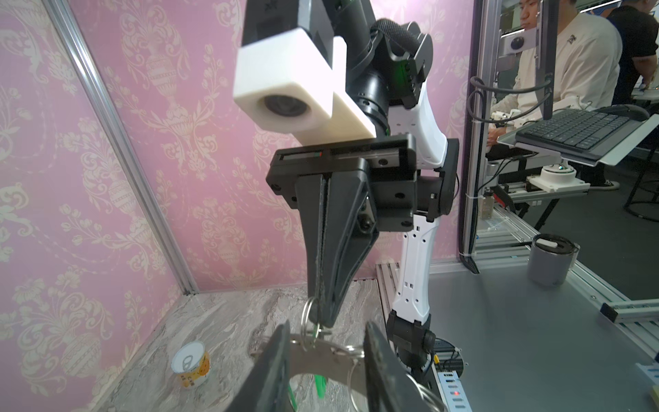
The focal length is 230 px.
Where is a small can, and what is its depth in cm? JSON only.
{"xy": [191, 362], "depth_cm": 55.1}
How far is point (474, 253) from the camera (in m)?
0.752
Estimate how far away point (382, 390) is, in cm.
6.4
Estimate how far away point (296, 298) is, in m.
0.750
